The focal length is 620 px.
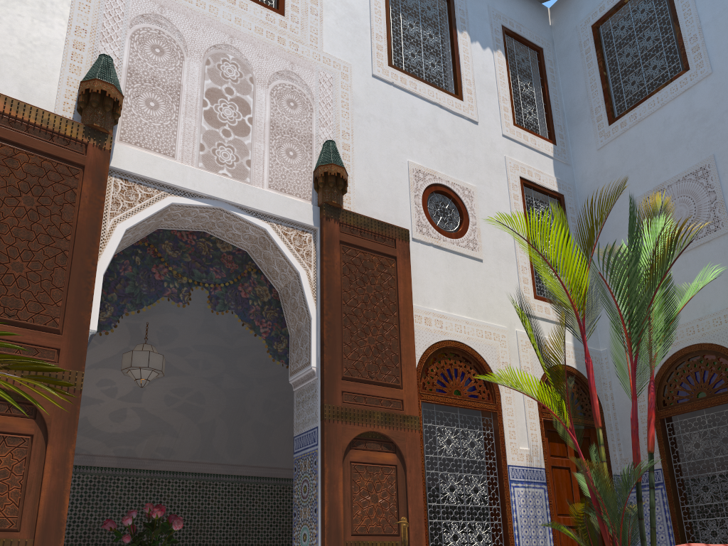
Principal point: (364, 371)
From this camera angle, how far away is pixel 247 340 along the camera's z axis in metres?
5.57

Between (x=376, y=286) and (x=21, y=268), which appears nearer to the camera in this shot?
(x=21, y=268)

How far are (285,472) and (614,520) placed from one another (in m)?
3.14

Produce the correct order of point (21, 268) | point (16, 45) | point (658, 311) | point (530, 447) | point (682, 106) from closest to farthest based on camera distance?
1. point (21, 268)
2. point (16, 45)
3. point (658, 311)
4. point (530, 447)
5. point (682, 106)

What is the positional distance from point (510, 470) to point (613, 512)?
838mm

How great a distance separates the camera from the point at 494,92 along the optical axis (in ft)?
15.3

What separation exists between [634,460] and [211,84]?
9.38 ft

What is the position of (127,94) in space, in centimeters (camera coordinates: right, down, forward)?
(-114, -133, 300)

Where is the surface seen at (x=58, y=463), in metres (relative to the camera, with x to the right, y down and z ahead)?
(-1.14, 0.34, 2.33)

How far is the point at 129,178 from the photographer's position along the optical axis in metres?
2.88

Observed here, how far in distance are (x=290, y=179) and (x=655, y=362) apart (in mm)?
2165

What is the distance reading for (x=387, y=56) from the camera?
4098 mm

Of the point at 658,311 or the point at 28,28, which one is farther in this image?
the point at 658,311

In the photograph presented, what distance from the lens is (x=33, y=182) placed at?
8.39ft

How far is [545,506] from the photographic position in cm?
372

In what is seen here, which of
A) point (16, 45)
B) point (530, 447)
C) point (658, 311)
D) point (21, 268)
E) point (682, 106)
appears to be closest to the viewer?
point (21, 268)

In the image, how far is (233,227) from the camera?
3.24 meters

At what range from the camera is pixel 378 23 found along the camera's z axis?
4145mm

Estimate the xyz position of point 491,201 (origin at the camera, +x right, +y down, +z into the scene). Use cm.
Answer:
(88, -116, 427)

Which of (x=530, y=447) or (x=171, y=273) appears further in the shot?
(x=530, y=447)

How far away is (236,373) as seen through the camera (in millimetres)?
5426

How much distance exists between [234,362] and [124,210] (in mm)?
2703

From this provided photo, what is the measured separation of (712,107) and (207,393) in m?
4.20
